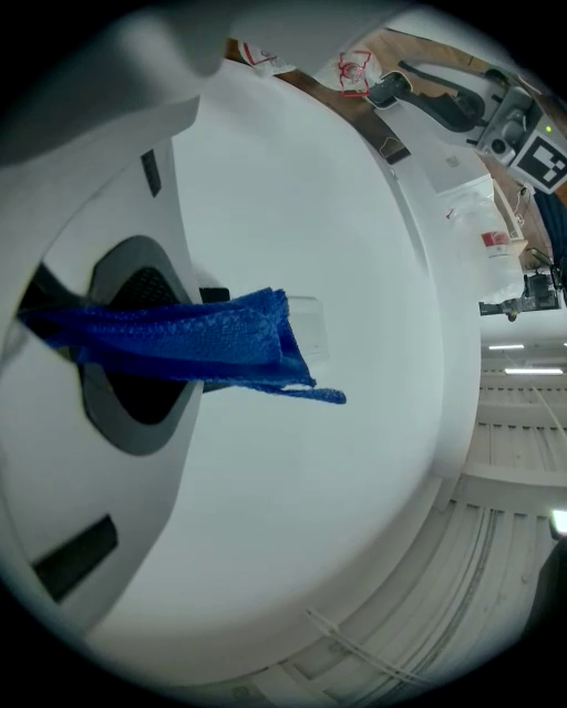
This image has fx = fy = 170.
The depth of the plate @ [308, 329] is 7.6 inches.
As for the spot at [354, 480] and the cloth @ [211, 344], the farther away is the spot at [354, 480].
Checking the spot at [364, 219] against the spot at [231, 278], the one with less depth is the spot at [231, 278].
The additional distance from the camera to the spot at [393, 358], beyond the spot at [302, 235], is 5.8 inches.
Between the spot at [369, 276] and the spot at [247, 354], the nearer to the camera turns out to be the spot at [247, 354].
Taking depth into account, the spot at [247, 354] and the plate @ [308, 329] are 5.2 inches apart.
